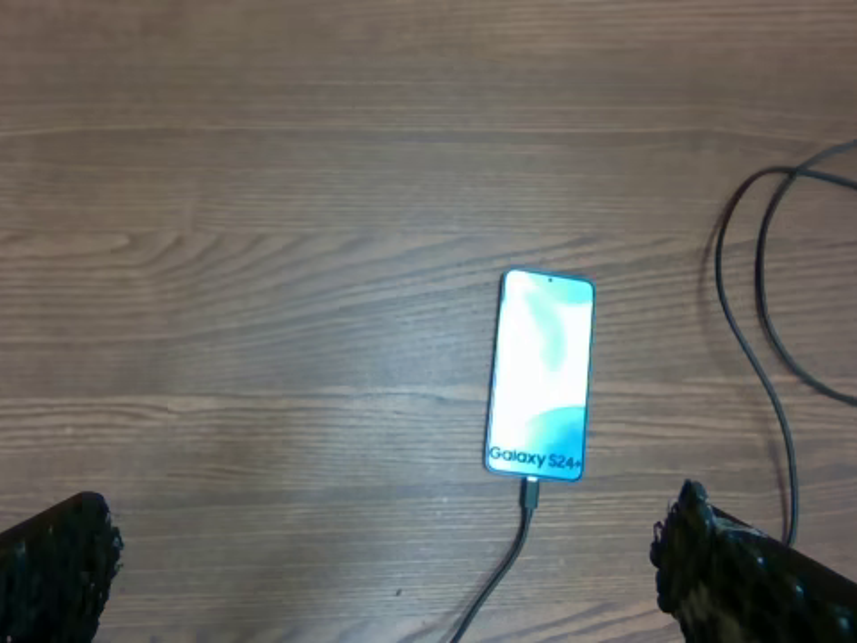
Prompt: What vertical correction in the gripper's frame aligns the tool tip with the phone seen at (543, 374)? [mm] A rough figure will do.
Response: down 160

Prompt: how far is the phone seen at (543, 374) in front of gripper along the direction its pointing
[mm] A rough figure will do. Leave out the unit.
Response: 313

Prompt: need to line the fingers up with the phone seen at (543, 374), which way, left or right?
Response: right

